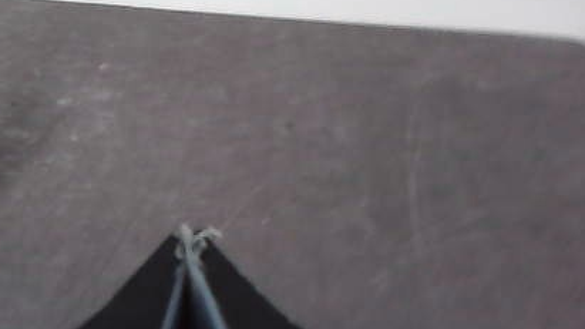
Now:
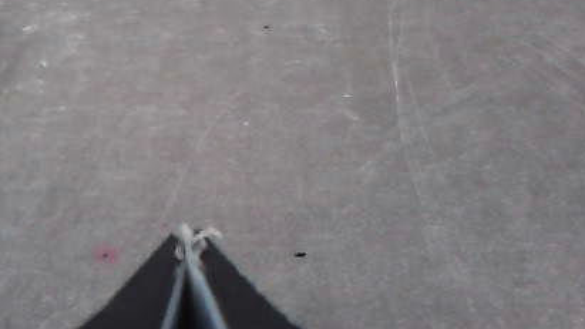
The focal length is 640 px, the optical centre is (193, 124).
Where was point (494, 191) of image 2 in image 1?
[502, 319]
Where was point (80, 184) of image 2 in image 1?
[100, 265]
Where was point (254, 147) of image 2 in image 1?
[270, 246]
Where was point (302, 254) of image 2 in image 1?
out of view
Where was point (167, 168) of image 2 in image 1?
hidden
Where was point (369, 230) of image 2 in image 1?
out of view
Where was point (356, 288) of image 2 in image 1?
out of view
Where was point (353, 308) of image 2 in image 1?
out of view
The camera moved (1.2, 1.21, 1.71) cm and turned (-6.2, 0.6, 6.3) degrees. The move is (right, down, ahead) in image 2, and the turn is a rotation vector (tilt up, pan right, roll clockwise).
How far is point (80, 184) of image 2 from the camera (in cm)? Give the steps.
Match in image 1: (100, 265)
Lens distortion: small
Without the rotation = (100, 265) rotated by (6.2, -0.6, -6.3) degrees = (107, 204)
Shift in x = 107 - 80 = 27 px
Pixels from centre = 107 - 193 = -86 px
Depth = (focal length * move right - pixels from centre * move ahead) / shift = (640 * 1.2 - (-86) * 1.71) / 27 = (768 - (-147.06)) / 27 = 915.06 / 27 = 33.9 cm
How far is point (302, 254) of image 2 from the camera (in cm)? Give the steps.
Match in image 1: out of view, so can't triangulate
Estimated depth ≈ 29.3 cm
